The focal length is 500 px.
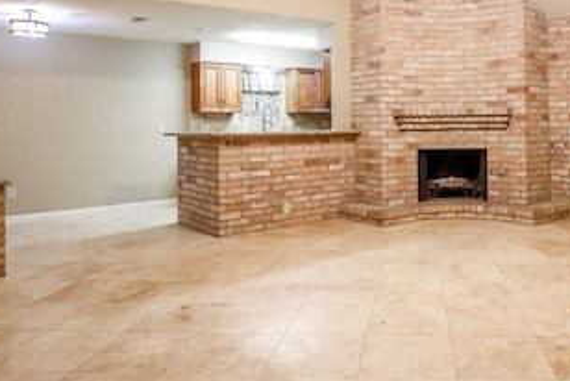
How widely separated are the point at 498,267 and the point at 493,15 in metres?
3.26

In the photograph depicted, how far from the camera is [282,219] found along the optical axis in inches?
226

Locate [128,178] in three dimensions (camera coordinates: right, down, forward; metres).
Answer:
(-2.18, -0.25, 8.02)

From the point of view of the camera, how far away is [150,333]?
3.09m

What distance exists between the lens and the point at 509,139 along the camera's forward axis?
546 centimetres

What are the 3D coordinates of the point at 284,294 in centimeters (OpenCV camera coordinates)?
(4, 67, 354)

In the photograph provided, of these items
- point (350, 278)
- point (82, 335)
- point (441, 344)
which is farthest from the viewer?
point (350, 278)

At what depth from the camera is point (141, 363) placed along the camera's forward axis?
273 cm

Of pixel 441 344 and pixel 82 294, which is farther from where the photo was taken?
pixel 82 294

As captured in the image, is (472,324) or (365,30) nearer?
(472,324)

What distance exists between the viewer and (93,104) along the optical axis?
7644mm

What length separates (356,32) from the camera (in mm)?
5937

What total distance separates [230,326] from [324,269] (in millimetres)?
1155

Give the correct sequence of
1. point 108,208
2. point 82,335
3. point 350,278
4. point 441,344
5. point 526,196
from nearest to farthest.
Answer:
point 441,344
point 82,335
point 350,278
point 526,196
point 108,208

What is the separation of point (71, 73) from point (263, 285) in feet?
16.8

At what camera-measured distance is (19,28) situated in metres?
5.89

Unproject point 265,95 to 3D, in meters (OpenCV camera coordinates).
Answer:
(-0.27, -1.64, 8.54)

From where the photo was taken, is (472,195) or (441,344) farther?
(472,195)

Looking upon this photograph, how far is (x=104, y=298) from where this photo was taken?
148 inches

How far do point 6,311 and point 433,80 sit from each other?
4575mm

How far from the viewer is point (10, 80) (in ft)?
23.4

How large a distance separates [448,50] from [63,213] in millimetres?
5499

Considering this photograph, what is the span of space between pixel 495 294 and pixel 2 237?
3705 mm
